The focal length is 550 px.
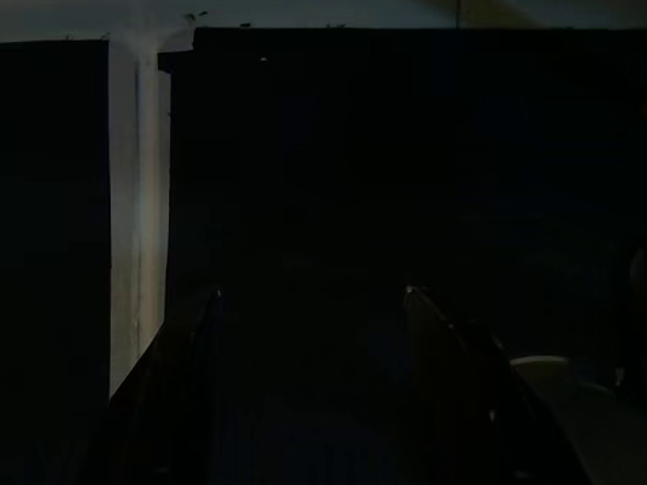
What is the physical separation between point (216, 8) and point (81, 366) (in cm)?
44.8

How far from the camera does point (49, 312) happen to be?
0.621 meters

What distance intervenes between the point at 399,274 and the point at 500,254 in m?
0.117

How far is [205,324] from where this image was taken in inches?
3.40

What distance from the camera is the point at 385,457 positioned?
0.630 metres

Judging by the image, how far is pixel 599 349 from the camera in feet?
2.099

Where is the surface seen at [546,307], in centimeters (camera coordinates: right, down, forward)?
(25.2, 7.4, 63.9)

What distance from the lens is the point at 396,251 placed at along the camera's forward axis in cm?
63.7

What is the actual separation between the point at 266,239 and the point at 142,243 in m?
0.145

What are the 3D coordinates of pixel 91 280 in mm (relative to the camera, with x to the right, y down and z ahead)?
(-271, 44, 624)

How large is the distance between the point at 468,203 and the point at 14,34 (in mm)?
571

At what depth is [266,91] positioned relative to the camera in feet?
2.092

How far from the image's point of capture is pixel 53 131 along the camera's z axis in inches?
24.71

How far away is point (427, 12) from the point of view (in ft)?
2.132

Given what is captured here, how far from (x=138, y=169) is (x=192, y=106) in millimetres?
97

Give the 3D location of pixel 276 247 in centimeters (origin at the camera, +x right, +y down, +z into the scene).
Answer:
(-5.5, 0.7, 63.2)

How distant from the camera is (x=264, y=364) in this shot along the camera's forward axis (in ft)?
2.057

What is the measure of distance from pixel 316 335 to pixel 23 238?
362mm
